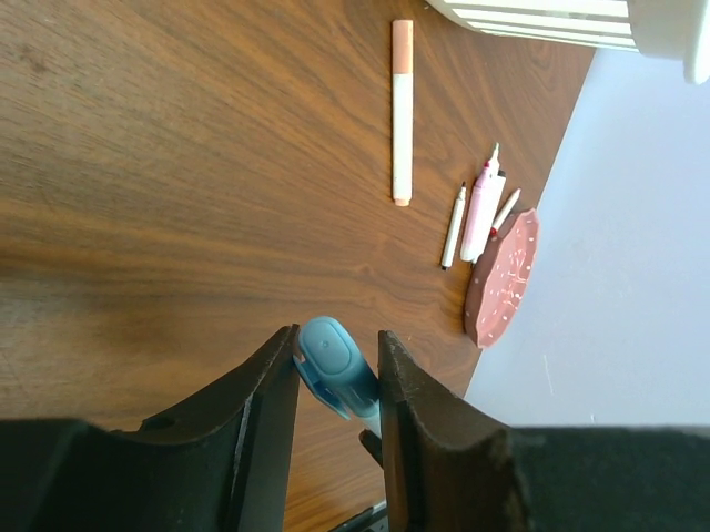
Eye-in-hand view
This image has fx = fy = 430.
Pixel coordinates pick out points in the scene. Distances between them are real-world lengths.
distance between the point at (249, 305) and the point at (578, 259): 590 mm
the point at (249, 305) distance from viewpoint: 241 mm
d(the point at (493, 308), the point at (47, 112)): 537 mm
